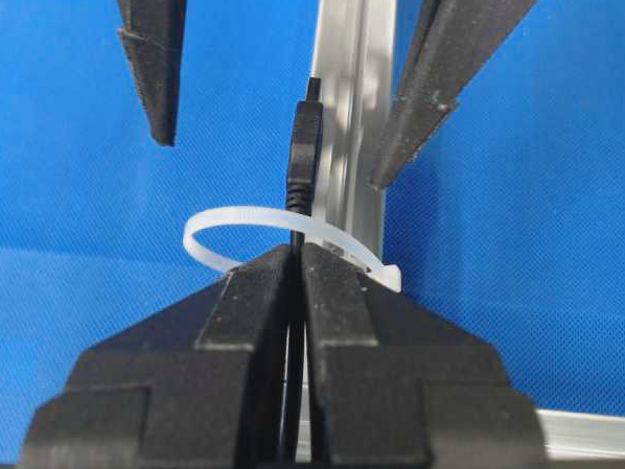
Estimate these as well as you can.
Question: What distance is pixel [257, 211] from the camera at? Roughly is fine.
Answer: 17 cm from the camera.

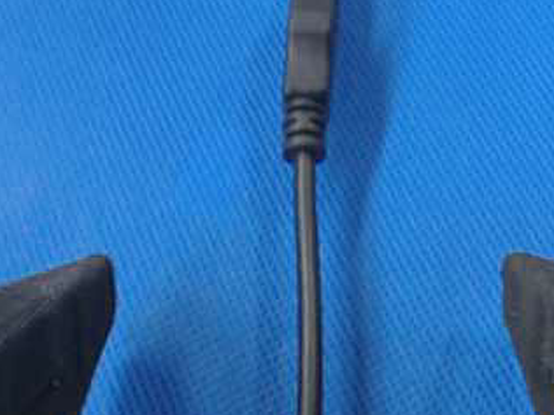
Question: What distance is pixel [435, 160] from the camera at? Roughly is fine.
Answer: 17 cm from the camera.

